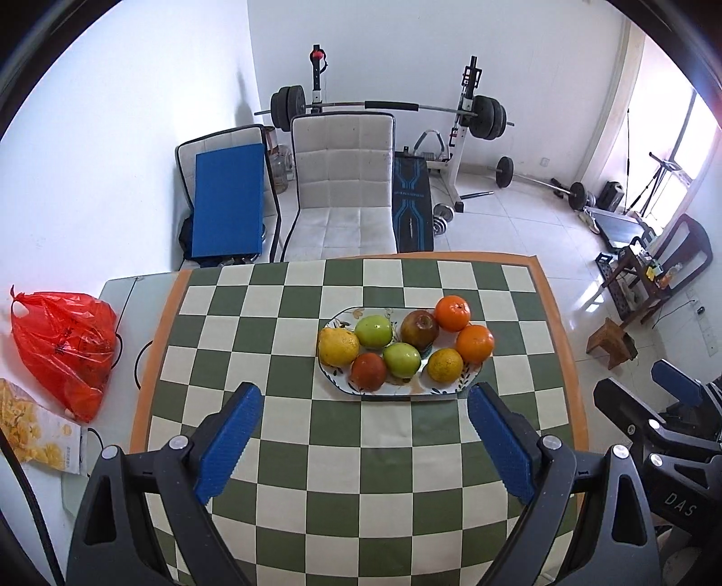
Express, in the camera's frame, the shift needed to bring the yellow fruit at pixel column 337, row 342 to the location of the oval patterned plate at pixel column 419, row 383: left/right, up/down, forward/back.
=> 0.130 m right / 0.071 m down / 0.026 m forward
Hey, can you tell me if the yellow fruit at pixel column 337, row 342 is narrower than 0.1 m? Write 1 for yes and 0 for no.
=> 1
